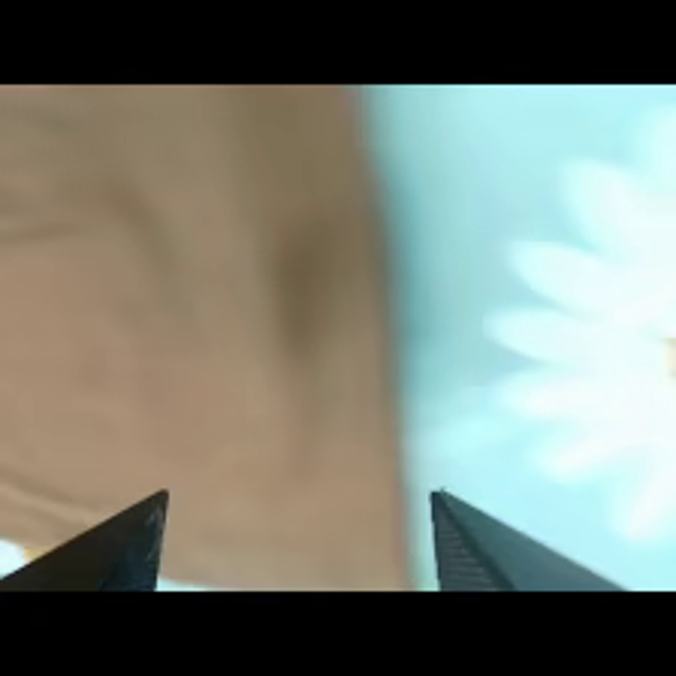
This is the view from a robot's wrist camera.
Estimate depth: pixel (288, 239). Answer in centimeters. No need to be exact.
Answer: The camera is 22 centimeters from pixel (288, 239).
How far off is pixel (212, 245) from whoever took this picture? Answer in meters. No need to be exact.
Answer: Roughly 0.24 meters.
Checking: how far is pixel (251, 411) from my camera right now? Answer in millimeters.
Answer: Approximately 257 millimeters.
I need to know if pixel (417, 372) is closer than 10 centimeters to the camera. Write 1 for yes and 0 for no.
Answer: 0
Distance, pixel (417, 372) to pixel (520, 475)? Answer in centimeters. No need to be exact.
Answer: The distance is about 4 centimeters.
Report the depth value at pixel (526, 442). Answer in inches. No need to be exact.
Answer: 8 inches.
